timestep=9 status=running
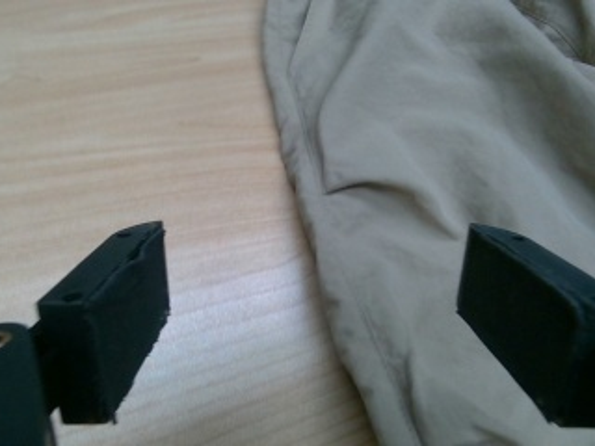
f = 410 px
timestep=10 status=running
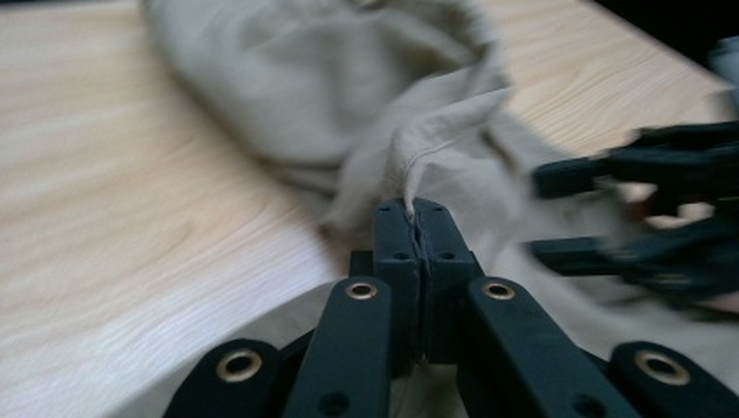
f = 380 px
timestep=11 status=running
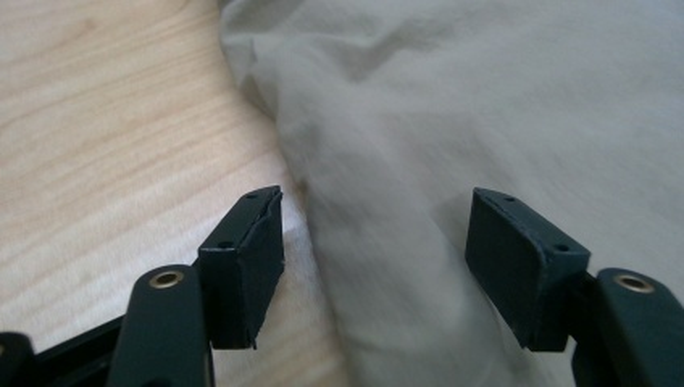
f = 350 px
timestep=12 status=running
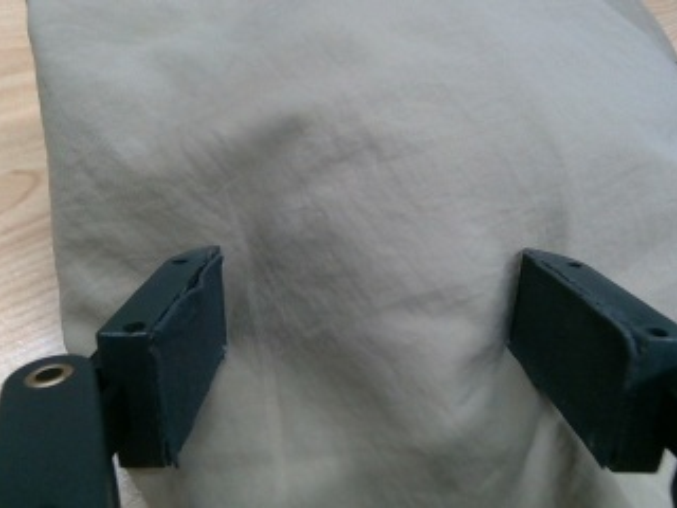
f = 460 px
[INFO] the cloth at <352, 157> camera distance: 98 mm
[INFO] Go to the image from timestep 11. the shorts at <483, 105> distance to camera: 117 mm
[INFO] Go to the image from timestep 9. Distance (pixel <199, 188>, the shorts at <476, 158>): 153 mm
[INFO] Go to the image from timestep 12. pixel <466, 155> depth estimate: 102 mm
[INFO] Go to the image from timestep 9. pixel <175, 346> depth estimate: 146 mm
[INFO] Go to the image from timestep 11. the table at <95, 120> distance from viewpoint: 128 mm
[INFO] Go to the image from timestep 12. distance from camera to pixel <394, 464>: 86 mm
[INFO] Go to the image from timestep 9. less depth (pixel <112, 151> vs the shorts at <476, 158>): Pixel <112, 151>
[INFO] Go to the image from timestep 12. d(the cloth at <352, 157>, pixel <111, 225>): 54 mm
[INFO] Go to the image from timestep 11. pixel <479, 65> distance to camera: 128 mm
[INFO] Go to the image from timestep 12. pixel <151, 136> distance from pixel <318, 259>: 49 mm
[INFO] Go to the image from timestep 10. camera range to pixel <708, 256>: 160 mm
